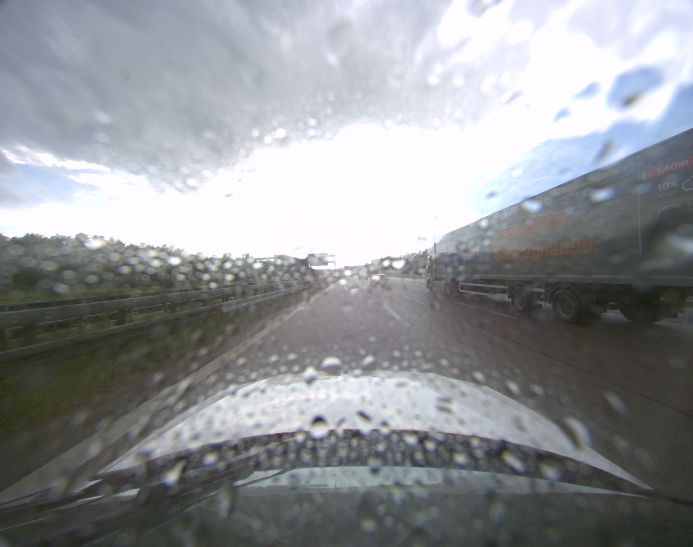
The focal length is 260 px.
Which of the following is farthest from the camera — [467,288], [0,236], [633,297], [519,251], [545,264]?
[0,236]

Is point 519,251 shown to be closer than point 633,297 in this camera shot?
No

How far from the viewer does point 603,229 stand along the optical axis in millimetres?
6277

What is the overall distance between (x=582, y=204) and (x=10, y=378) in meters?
11.1

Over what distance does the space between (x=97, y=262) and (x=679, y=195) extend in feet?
258

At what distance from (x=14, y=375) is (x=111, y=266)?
226 ft

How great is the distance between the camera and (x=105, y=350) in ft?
13.4

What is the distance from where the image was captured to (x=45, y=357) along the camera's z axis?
125 inches

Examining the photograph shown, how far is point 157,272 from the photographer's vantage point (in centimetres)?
6493

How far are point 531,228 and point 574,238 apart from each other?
172 cm

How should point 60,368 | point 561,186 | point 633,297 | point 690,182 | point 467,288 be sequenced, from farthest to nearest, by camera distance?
point 467,288, point 561,186, point 633,297, point 690,182, point 60,368

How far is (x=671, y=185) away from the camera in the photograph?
493cm

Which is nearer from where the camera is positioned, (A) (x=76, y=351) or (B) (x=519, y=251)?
(A) (x=76, y=351)

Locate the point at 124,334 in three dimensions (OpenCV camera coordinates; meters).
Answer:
(-3.80, 1.04, 4.35)

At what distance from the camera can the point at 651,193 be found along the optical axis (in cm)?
522

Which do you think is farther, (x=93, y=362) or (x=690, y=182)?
(x=690, y=182)

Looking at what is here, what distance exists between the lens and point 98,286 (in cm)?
5126

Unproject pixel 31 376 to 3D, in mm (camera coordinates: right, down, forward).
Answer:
(-4046, 1312, 3277)

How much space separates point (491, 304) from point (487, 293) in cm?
49

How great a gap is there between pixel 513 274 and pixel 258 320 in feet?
31.0

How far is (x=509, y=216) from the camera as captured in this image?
32.9 feet

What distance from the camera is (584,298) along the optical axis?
6797mm

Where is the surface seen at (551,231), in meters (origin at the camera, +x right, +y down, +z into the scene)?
(6.14, -1.21, 7.94)
